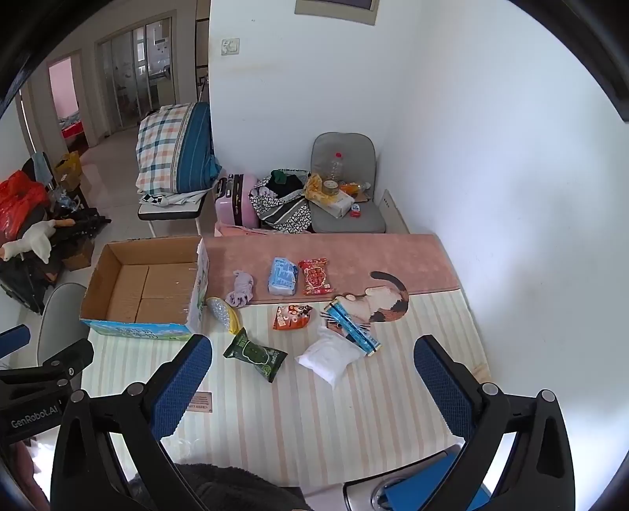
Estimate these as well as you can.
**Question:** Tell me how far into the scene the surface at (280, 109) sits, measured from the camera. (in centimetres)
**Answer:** around 100.8cm

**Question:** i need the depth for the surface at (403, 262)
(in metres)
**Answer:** around 0.713m

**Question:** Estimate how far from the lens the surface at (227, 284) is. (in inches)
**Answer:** around 23.6in

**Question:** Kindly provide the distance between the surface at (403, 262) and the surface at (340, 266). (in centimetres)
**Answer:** around 20.8cm

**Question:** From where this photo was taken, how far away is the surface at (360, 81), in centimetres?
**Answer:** around 89.8cm

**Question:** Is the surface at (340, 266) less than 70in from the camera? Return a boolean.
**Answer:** true

